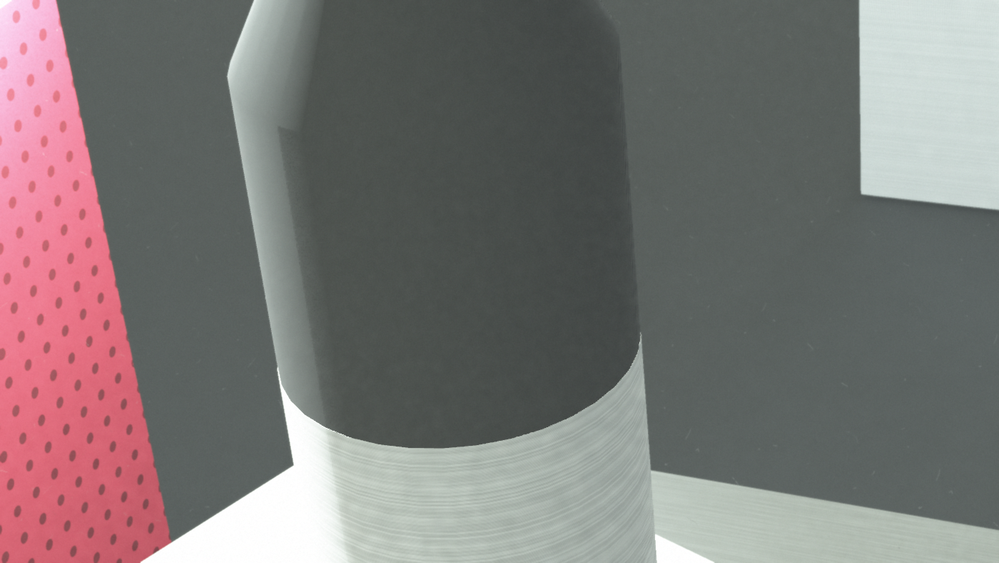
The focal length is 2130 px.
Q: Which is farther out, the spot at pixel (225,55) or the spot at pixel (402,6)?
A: Of the spot at pixel (225,55) and the spot at pixel (402,6), the one with the larger depth is the spot at pixel (225,55).
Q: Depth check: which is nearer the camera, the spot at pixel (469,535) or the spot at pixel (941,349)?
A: In this photo, of the spot at pixel (469,535) and the spot at pixel (941,349), the one closer to the camera is the spot at pixel (469,535).
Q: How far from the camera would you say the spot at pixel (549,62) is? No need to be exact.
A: Along the camera's viewing axis, the spot at pixel (549,62) is 0.4 m out.
